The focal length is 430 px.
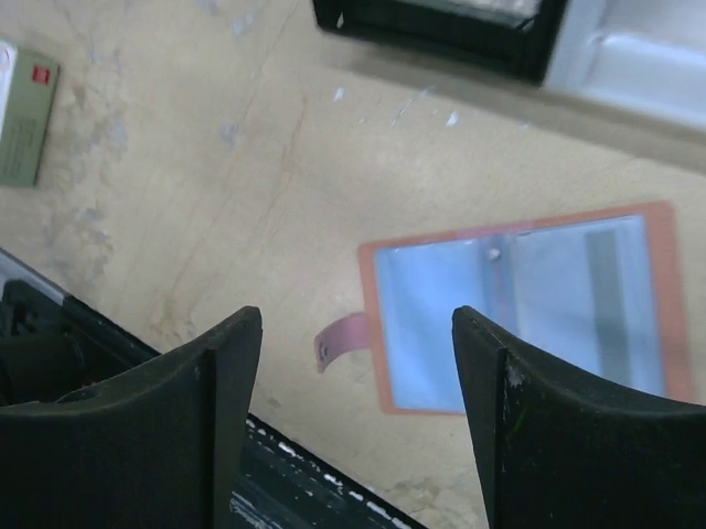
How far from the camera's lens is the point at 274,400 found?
30.1 centimetres

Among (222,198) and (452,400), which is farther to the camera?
(222,198)

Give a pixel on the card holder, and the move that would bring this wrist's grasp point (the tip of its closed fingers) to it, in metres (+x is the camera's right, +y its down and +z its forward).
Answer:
[519, 314], offset (0.084, 0.007, 0.075)

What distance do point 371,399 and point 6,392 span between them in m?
0.26

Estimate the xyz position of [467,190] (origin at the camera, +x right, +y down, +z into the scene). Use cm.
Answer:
(5.8, -4.4, 23.5)

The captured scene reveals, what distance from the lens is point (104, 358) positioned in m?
0.35

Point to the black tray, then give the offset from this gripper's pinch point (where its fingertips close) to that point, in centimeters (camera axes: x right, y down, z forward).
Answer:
(441, 28), offset (3.8, -12.5, 4.4)

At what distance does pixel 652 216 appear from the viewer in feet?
0.67

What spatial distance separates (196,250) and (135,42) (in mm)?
162

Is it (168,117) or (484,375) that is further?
(168,117)

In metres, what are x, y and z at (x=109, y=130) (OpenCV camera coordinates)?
(-0.197, -0.110, 0.337)

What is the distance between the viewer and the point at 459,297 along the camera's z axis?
238 mm

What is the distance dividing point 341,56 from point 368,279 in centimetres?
13.3

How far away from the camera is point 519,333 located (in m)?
0.23

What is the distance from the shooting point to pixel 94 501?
0.199ft

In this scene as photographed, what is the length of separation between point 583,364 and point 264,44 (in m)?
0.27

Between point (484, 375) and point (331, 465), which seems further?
point (331, 465)

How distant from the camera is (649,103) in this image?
17.2 cm

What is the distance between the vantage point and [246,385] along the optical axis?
0.421 ft
